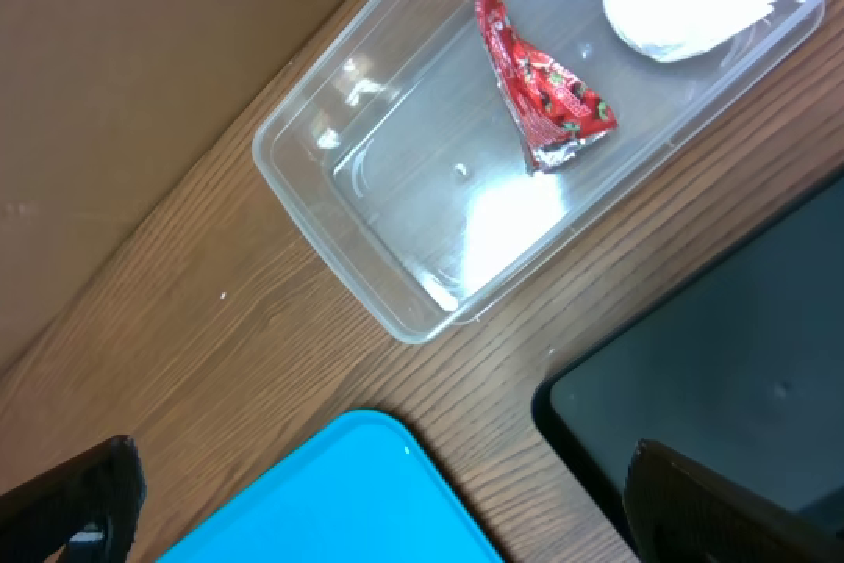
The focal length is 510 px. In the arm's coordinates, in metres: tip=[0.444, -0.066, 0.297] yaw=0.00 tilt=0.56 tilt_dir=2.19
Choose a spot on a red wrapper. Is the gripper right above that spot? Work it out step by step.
Red wrapper: at (565, 118)
Going straight down, the gripper lands at: (521, 333)
Gap right in the image ≈ 0.031 m
Gap up in the image ≈ 0.151 m
Image right, in the arm's axes = (cos(yaw), sin(yaw)) = (cos(0.00), sin(0.00)) = (1.000, 0.000)
Image up, in the arm's axes = (-sin(yaw), cos(yaw)) = (0.000, 1.000)
Move = gap right × image right + gap up × image up = 0.031 × (1.000, 0.000) + 0.151 × (0.000, 1.000) = (0.031, 0.151) m
Goal = tip + move = (0.444, -0.066) + (0.031, 0.151) = (0.475, 0.085) m
Length of the move = √(0.031² + 0.151²) = 0.154 m
Lined up (within 0.02 m)? 0.154 ≥ 0.02, so no
